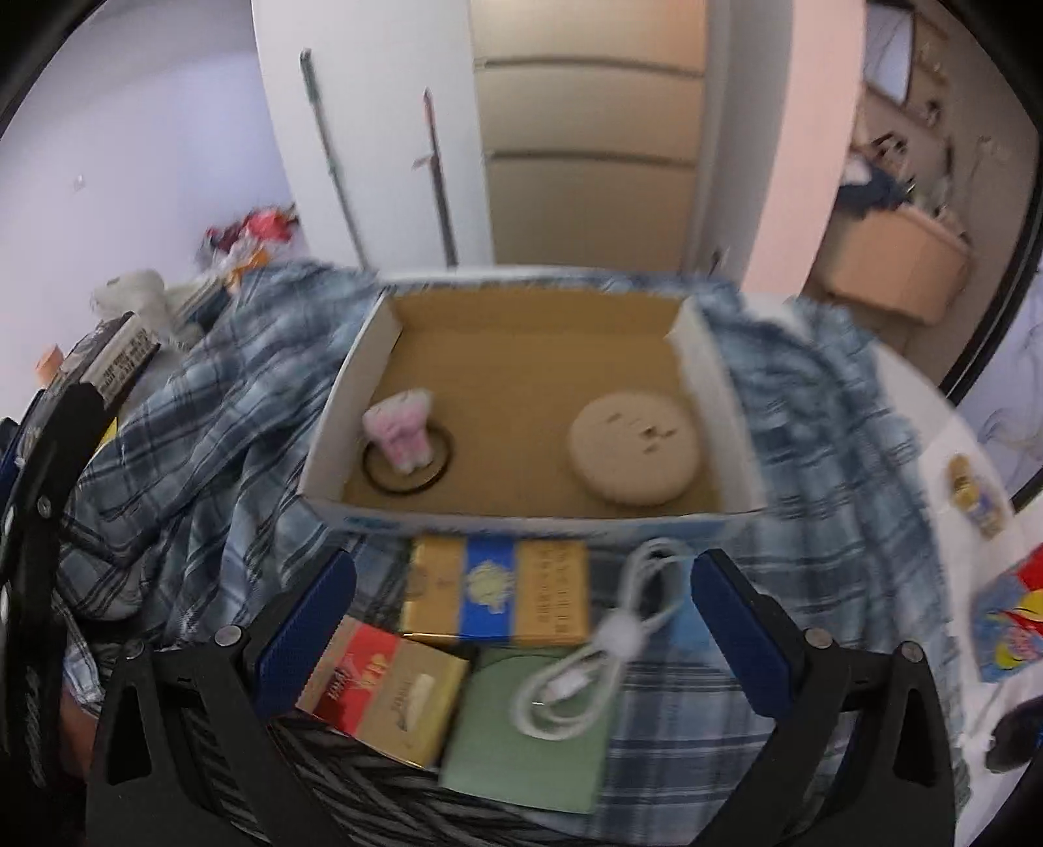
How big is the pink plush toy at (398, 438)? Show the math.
Physical size ~ 5.0 cm
Endpoints: (397, 393), (399, 472)
Apparent size = sqrt((399 - 397)**2 + (472 - 393)**2) = 79 px
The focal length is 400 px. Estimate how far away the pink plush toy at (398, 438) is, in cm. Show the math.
Depth = focal length * physical size / apparent size = 400 * 5.0 / 79 = 25.3 cm
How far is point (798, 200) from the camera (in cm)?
79.8
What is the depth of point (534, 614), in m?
0.168
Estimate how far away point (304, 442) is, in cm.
25.9
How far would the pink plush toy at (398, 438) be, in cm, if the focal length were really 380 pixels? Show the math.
Depth = focal length * physical size / apparent size = 380 * 5.0 / 79 = 24.1 cm
